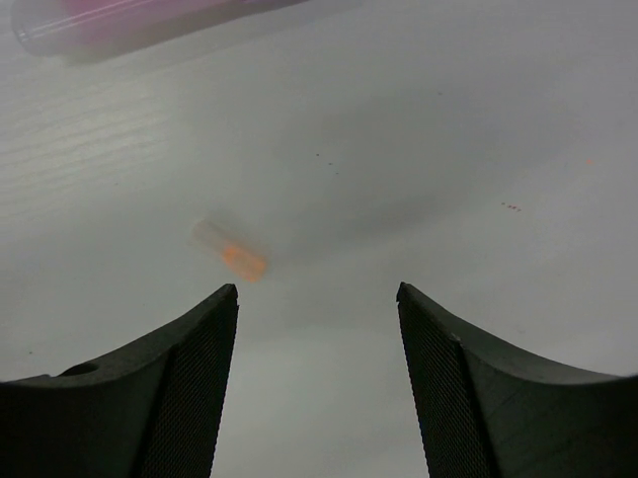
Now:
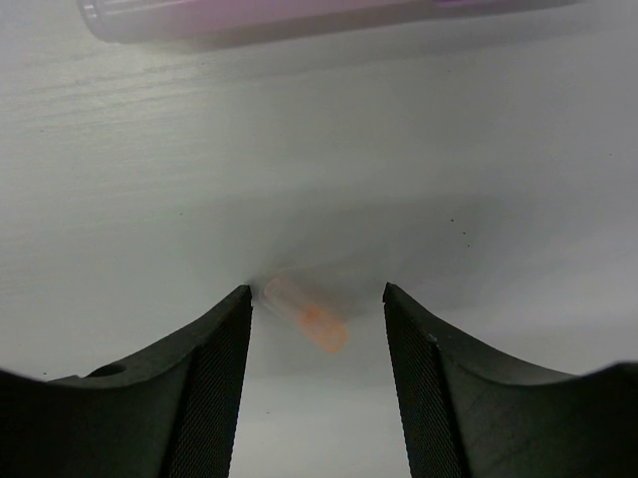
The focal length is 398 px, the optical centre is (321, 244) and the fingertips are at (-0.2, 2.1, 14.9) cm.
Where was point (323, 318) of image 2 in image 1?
[244, 254]
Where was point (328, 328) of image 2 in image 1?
[250, 263]
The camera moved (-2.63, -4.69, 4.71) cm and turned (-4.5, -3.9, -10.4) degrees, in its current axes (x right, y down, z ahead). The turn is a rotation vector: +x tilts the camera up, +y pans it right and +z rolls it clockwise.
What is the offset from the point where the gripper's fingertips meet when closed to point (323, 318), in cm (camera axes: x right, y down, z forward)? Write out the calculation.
In image 1: (244, 254)
Lens distortion: small
With the camera's turn undone = (244, 254) rotated by (4.5, 3.9, 10.4) degrees = (274, 211)
Shift in y = 211 - 318 = -107 px
Pixels from centre = 211 - 244 = -33 px
Depth = (focal length * move down - pixels from centre * move ahead) / shift = (398 * (-4.69) - (-33) * 4.71) / (-107) = (-1866.62 - (-155.43)) / (-107) = -1711.19 / (-107) = 16.0 cm
Right of the camera = (x - centre x) * depth / focal length = (323 - 321) * 16.0 / 398 = 0.1 cm
Down from the camera = (y - centre y) * depth / focal length = (318 - 244) * 16.0 / 398 = 3.0 cm
Offset = (right, down, depth) - fingertips = (0.1, 3.0, 16.0) - (-0.2, 2.1, 14.9) = (0.3, 0.9, 1.1) cm
Would closing now pinch that exact spot? maybe
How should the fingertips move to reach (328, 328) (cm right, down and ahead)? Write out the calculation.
In image 1: (250, 263)
Lens distortion: small
With the camera's turn undone = (250, 263) rotated by (4.5, 3.9, 10.4) degrees = (278, 221)
Shift in y = 221 - 328 = -107 px
Pixels from centre = 221 - 244 = -23 px
Depth = (focal length * move down - pixels from centre * move ahead) / shift = (398 * (-4.69) - (-23) * 4.71) / (-107) = (-1866.62 - (-108.33)) / (-107) = -1758.29 / (-107) = 16.4 cm
Right of the camera = (x - centre x) * depth / focal length = (328 - 321) * 16.4 / 398 = 0.3 cm
Down from the camera = (y - centre y) * depth / focal length = (328 - 244) * 16.4 / 398 = 3.5 cm
Offset = (right, down, depth) - fingertips = (0.3, 3.5, 16.4) - (-0.2, 2.1, 14.9) = (0.5, 1.4, 1.5) cm
Would closing now pinch that exact spot? no
